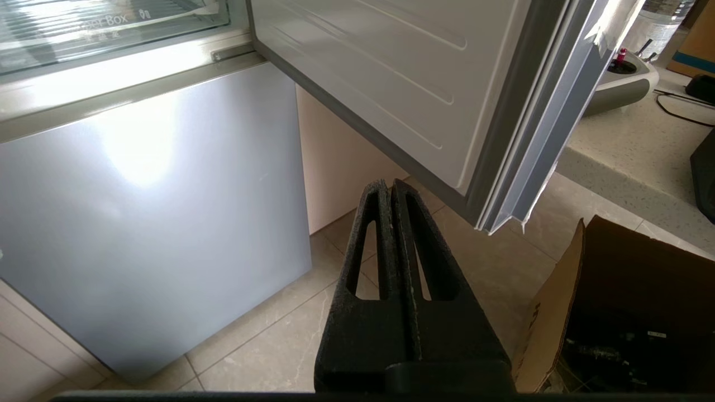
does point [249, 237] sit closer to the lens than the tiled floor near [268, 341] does yes
